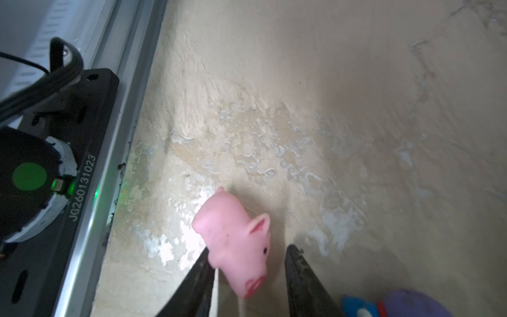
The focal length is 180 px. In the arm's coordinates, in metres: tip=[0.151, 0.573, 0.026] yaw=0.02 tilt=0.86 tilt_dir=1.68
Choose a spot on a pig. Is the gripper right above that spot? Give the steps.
Pig: at (236, 236)
Going straight down, the gripper lands at: (248, 257)
Gap right in the image ~ -0.004 m
Gap up in the image ~ 0.010 m
Image right, in the arm's axes = (cos(yaw), sin(yaw)) = (cos(0.02), sin(0.02)) = (1.000, 0.020)
Image up, in the arm's axes = (-sin(yaw), cos(yaw)) = (-0.020, 1.000)
Move = gap right * image right + gap up * image up = -0.004 * (1.000, 0.020) + 0.010 * (-0.020, 1.000) = (-0.004, 0.010) m
Goal = tip + move = (0.151, 0.573) + (-0.004, 0.010) = (0.147, 0.583) m
Distance to move = sqrt((-0.004)**2 + 0.010**2) = 0.011 m
Lined up (within 0.02 m)? 0.011 < 0.02, so yes
